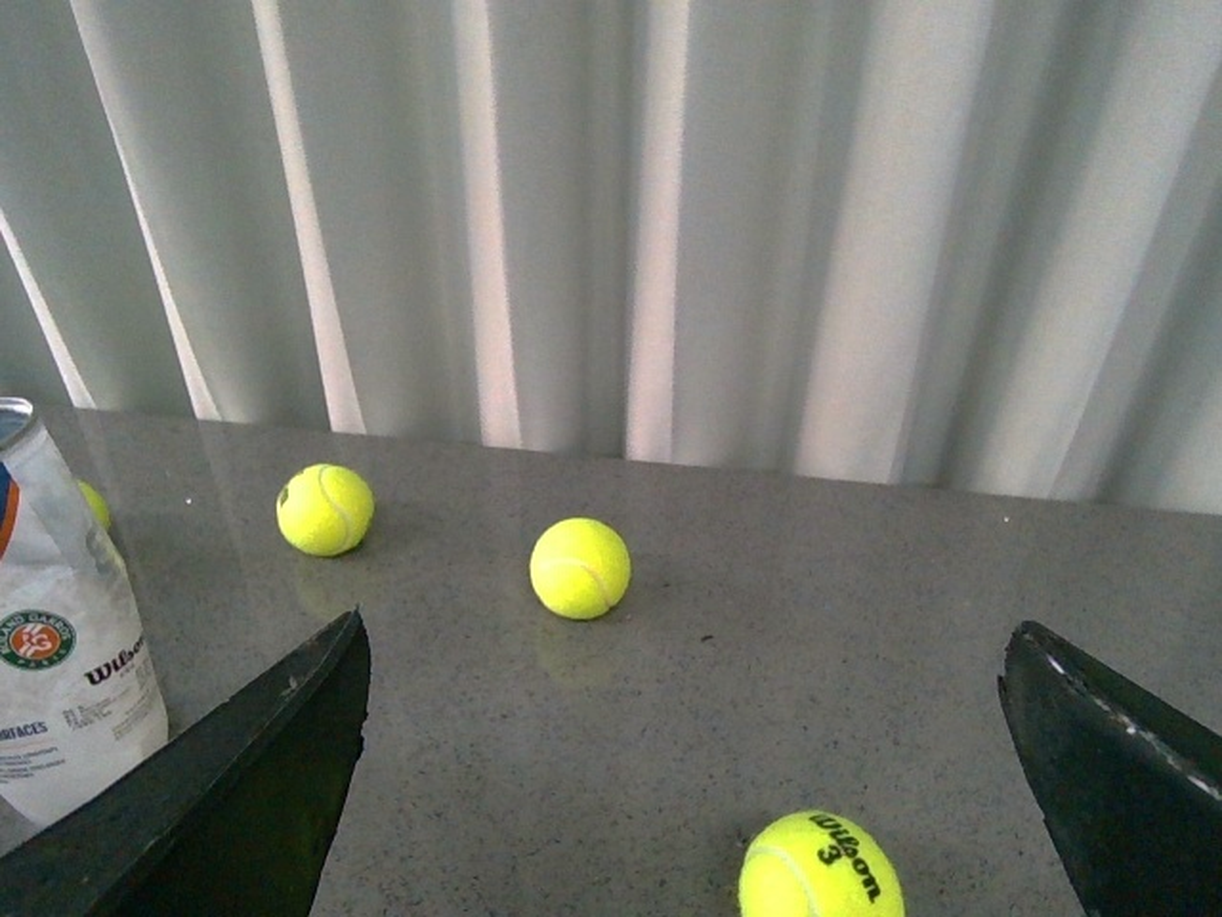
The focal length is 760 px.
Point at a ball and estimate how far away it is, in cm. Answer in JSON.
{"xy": [821, 872], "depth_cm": 29.5}
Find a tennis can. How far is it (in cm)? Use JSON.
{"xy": [56, 650], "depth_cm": 31.0}
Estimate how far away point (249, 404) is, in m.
0.752
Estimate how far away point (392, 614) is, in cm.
52.1
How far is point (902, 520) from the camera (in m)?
0.639
